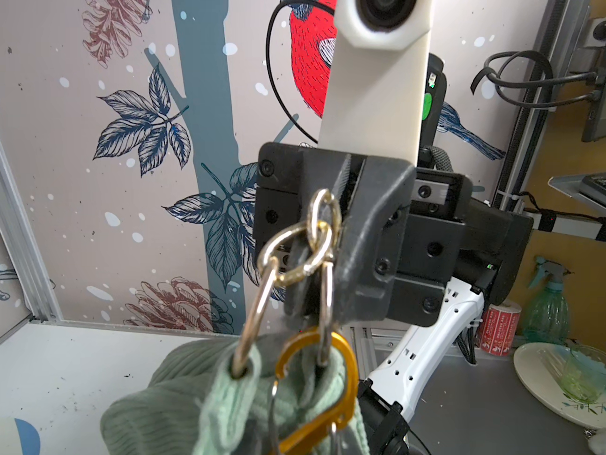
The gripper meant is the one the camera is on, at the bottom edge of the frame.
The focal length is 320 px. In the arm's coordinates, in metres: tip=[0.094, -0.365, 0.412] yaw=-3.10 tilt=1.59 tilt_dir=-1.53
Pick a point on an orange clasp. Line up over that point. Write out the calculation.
Orange clasp: pixel (347, 386)
Where the gripper would land: (300, 435)
Gap right in the picture ≈ 0.012 m
Gap up in the picture ≈ -0.006 m, ignoring height (the point only appears above the landing spot because of the viewpoint)
Picture right, in the arm's axes = (cos(yaw), sin(yaw)) = (cos(-3.10), sin(-3.10)) = (-0.999, -0.042)
Picture up, in the arm's axes = (-sin(yaw), cos(yaw)) = (0.042, -0.999)
Move = gap right * picture right + gap up * picture up = 0.012 * (-0.999, -0.042) + (-0.006) * (0.042, -0.999) = (-0.012, 0.005) m
Goal = tip + move = (0.094, -0.365) + (-0.012, 0.005) = (0.082, -0.360) m
Length of the move = sqrt((-0.012)^2 + 0.005^2) = 0.013 m
Lined up before moving (within 0.02 m)? 0.013 < 0.02, so yes
